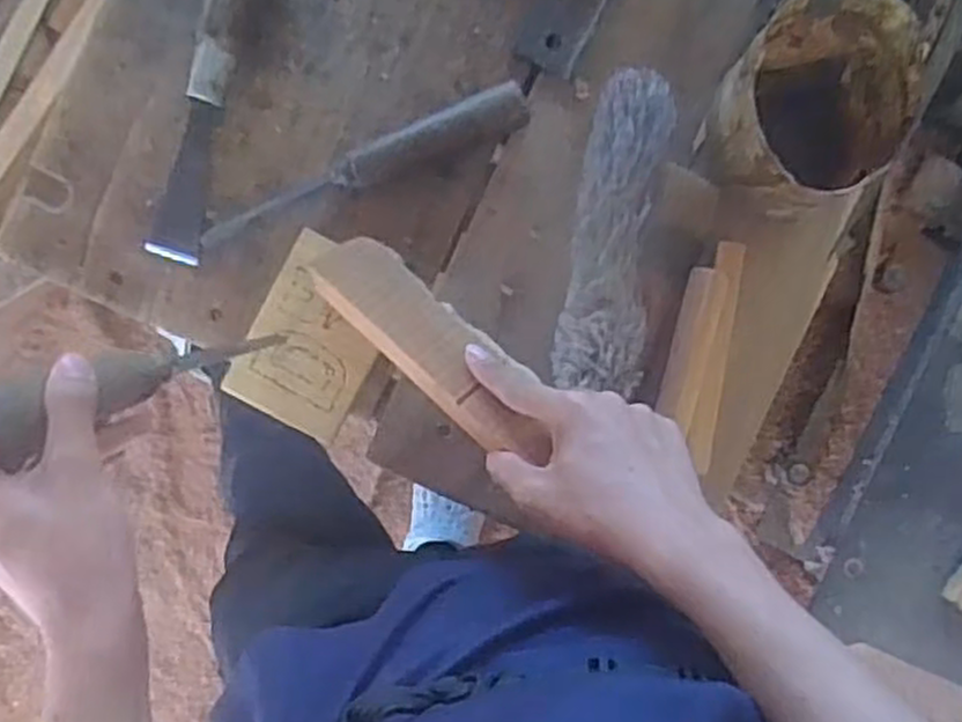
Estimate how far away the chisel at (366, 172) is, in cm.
61.6
